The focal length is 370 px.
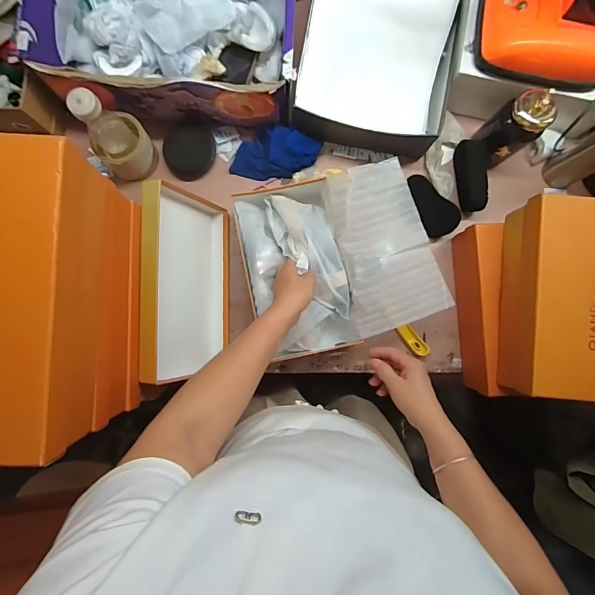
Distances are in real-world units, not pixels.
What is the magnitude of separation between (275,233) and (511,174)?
0.506 metres

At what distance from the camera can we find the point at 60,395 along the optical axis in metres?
0.337

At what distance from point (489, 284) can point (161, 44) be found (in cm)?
69.5

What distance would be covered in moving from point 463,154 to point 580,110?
200 millimetres

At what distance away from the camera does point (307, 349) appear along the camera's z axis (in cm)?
63.6

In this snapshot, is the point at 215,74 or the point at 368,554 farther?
the point at 215,74

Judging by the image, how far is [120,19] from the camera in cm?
64.9

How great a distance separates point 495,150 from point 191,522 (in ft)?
2.380

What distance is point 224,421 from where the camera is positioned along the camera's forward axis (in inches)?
16.31

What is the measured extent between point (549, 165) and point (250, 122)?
584mm

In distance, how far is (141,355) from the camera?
53.1cm

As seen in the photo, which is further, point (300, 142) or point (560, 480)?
point (560, 480)

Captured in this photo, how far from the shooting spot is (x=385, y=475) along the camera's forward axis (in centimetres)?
34.4

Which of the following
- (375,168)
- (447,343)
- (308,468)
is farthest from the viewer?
(447,343)

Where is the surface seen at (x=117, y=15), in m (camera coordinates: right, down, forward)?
(-0.315, -0.493, 0.647)

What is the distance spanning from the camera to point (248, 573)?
0.751ft

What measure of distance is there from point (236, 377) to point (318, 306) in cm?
22.6

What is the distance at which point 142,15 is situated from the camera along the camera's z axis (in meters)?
0.639

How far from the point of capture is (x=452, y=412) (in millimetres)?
1285

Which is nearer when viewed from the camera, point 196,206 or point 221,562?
point 221,562

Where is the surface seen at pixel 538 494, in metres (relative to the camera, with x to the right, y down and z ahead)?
(0.504, 0.412, 0.774)

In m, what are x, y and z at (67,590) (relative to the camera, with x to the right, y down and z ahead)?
(-0.125, 0.160, 0.202)

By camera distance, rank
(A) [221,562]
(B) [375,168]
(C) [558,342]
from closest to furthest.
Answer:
1. (A) [221,562]
2. (C) [558,342]
3. (B) [375,168]
